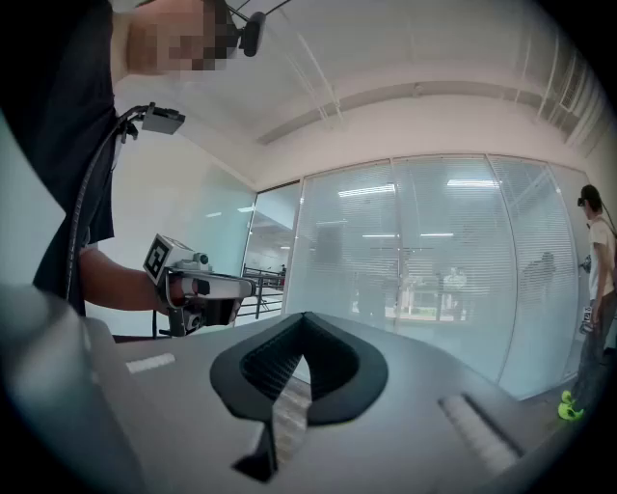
the point at (311, 279) or the blinds located at (434, 241) nearer camera	The blinds located at (434, 241)
the point at (225, 260) depth estimate	6 ft
distance camera to the point at (398, 244)	4 ft
depth reading for the point at (238, 216)	7 ft
the point at (340, 160) distance from lens	5 ft
